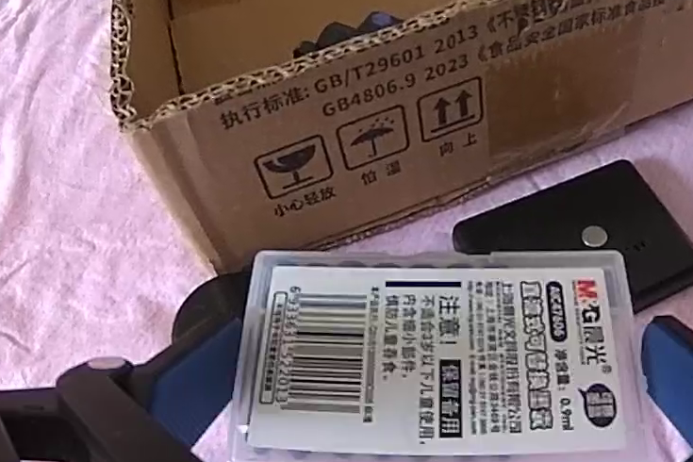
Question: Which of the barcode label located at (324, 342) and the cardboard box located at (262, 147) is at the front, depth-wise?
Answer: The barcode label.

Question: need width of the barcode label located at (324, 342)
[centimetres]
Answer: About 1.9 centimetres.

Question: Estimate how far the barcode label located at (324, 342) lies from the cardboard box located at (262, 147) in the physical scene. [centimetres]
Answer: About 6.4 centimetres.

